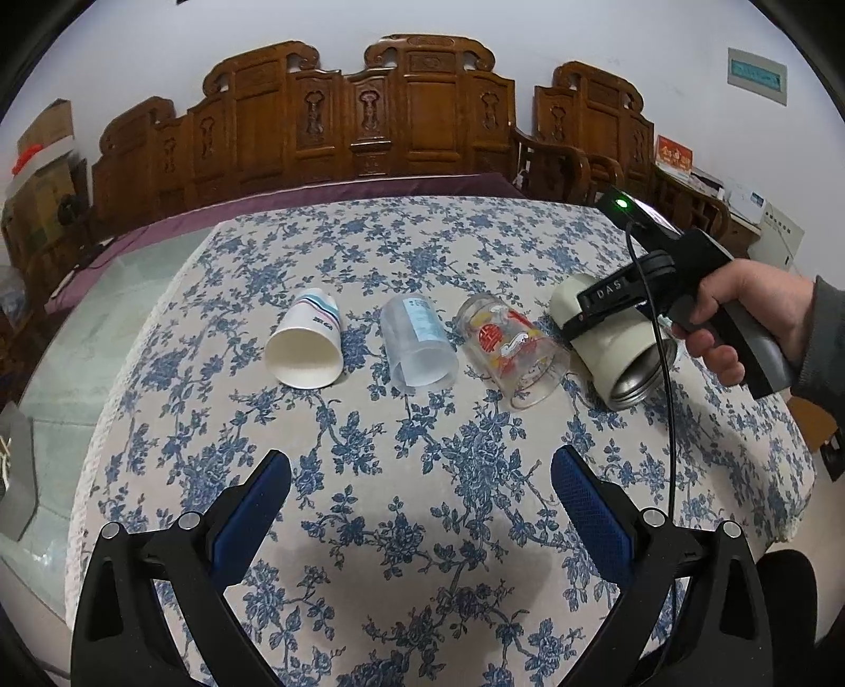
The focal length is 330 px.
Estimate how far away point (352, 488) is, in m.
0.228
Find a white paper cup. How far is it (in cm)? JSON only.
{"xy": [303, 356], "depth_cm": 26.9}
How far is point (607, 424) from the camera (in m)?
0.267
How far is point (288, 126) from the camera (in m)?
0.973
